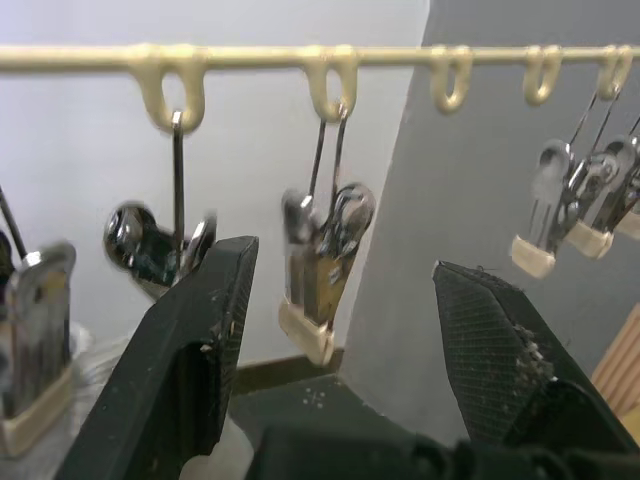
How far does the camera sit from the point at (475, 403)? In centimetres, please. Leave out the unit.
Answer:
7.9
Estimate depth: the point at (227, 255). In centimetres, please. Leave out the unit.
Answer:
8.6
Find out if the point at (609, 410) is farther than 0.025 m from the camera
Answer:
Yes
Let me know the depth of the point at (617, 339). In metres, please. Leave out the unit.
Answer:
0.483
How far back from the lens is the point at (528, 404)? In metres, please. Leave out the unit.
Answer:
0.066
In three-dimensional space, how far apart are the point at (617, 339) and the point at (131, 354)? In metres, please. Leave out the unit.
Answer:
0.592
